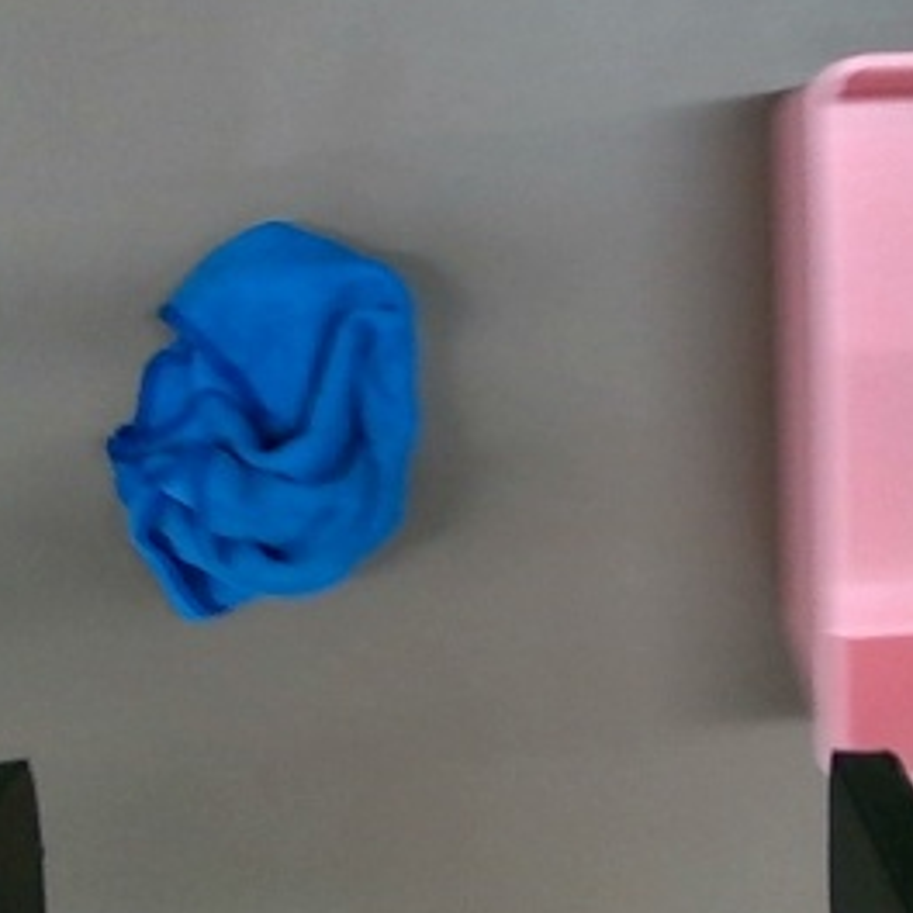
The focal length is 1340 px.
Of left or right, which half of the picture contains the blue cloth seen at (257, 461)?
left
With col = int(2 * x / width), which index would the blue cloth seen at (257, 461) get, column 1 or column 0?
column 0
